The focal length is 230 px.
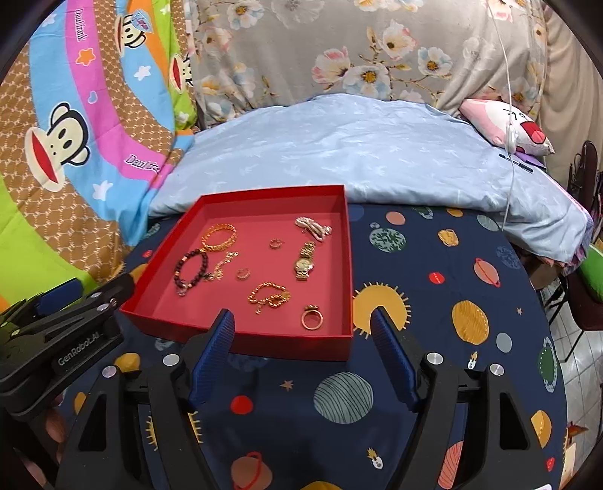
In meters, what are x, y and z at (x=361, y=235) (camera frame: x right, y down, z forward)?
(0.082, -0.026, 0.319)

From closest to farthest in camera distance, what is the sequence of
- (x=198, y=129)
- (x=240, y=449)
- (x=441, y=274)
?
(x=240, y=449) < (x=441, y=274) < (x=198, y=129)

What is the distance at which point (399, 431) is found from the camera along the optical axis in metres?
0.136

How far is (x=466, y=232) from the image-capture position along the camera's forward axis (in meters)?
0.304

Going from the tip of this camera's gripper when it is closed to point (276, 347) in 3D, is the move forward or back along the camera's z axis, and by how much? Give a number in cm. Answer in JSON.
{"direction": "forward", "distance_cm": 5.1}

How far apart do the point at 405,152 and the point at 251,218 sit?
386 millimetres

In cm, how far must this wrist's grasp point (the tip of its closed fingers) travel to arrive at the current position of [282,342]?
5.5

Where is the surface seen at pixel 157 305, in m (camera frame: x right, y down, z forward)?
(-0.189, 0.067, 0.257)

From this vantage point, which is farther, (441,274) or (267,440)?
(441,274)

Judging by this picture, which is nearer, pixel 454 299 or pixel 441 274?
pixel 454 299

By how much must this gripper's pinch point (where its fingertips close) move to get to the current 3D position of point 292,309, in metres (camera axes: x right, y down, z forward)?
(-0.012, 0.022, 0.112)

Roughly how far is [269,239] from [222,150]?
0.406 m

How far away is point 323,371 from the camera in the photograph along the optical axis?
186 millimetres

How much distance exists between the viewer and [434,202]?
1.131ft

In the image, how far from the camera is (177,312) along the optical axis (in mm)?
250

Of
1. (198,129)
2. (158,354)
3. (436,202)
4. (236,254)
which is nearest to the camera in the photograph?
(158,354)

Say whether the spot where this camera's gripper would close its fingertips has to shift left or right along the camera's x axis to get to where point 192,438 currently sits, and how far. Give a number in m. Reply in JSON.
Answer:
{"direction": "left", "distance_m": 0.031}

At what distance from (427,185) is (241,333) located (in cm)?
36.8

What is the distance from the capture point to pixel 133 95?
0.459 meters

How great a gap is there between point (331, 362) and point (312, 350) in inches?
1.16

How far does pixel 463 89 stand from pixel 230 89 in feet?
3.623

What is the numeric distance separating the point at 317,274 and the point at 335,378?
12.5 cm

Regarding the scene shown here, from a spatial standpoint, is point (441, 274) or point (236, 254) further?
point (236, 254)

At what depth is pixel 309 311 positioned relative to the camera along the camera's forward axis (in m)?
0.231

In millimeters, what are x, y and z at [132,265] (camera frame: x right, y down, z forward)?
(-297, 21, 329)

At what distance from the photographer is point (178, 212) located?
41.0 cm

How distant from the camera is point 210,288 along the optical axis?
0.274 metres
